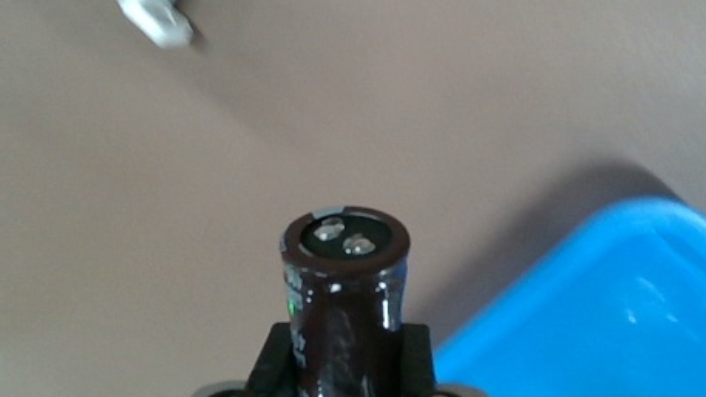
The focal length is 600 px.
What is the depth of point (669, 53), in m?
0.270
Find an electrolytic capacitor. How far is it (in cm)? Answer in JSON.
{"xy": [346, 309], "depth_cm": 12.9}
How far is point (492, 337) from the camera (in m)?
0.295
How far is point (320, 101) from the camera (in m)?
0.301
